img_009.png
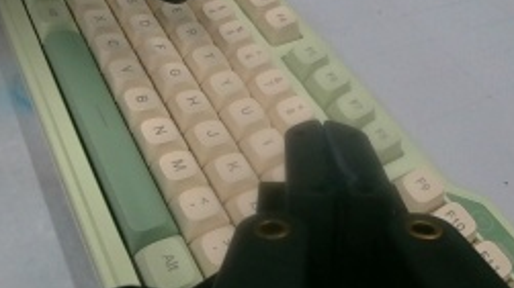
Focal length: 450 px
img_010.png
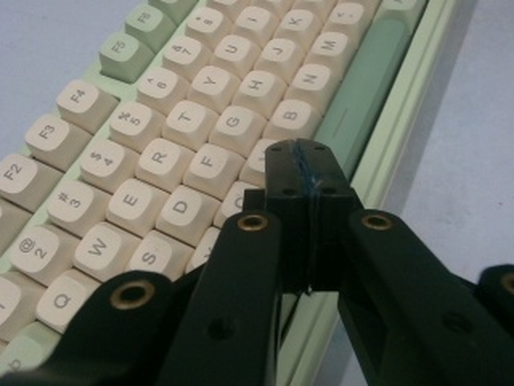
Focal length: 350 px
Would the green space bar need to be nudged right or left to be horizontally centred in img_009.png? right
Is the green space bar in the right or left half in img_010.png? right
